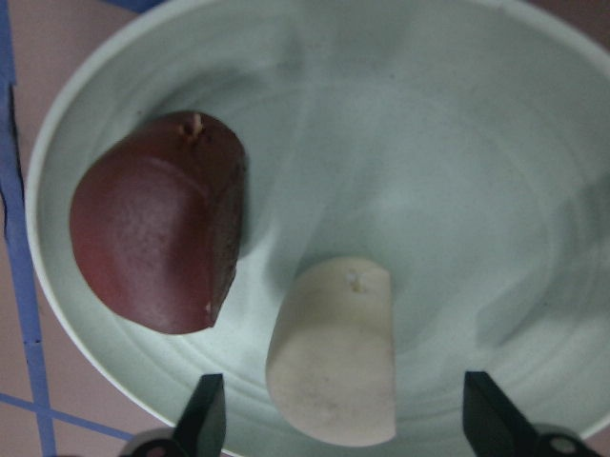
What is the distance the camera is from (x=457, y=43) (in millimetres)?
101

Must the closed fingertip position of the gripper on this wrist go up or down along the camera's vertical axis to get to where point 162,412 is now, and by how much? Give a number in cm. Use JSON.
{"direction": "down", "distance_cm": 2.0}

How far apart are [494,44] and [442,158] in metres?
0.036

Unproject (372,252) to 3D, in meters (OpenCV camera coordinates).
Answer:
(0.021, 0.009, 0.150)

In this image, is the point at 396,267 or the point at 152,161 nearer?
the point at 152,161

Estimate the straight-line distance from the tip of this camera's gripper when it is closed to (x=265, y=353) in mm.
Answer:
41

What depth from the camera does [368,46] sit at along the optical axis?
10.9cm

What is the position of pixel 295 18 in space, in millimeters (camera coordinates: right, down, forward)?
(-3, -48, 102)

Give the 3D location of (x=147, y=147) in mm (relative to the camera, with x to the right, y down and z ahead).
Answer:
(-39, -19, 106)

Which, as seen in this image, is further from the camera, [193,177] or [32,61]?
[32,61]

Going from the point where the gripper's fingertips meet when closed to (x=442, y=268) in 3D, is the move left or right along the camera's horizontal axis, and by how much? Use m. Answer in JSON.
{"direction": "right", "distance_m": 0.033}

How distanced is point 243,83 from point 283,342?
76 millimetres

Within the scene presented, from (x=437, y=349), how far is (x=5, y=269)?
0.601 feet

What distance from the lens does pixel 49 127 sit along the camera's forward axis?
4.42 inches

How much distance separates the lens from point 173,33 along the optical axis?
100 millimetres

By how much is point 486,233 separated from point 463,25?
0.068 meters

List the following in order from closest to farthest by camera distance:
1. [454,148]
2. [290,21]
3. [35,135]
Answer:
[290,21]
[454,148]
[35,135]

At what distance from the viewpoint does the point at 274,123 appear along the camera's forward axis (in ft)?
0.419

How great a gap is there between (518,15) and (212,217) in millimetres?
80

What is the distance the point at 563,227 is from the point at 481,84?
0.053 meters

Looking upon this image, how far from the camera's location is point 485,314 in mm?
158

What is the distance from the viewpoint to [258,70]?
0.118m

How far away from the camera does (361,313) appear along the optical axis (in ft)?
0.413

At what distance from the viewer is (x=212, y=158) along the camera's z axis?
0.114m

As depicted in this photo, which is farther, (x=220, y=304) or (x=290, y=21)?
(x=220, y=304)

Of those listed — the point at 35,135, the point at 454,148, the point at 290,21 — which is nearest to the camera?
the point at 290,21

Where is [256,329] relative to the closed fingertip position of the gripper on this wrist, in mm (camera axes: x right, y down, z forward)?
(-33, -17, 20)
